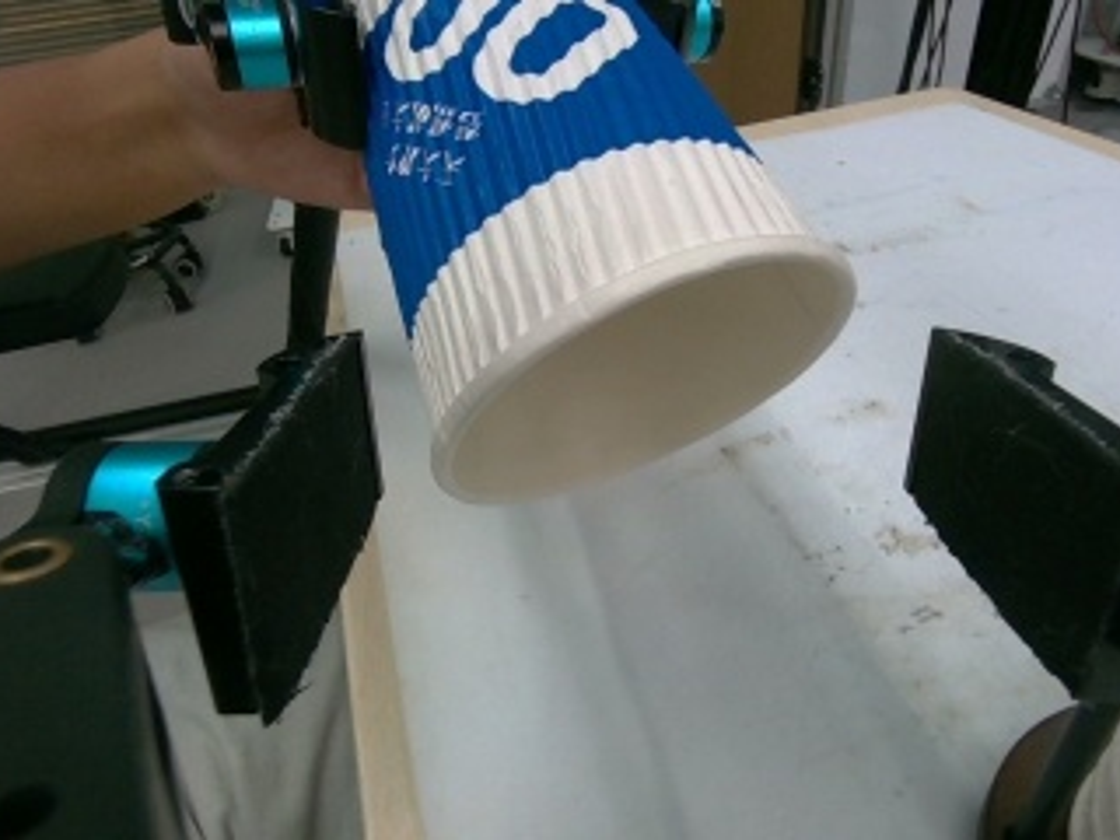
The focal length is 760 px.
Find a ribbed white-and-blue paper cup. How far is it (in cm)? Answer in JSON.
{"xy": [628, 292], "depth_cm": 9.3}
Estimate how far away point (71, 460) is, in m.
0.08
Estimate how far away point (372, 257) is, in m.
0.49
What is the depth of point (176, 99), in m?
0.25
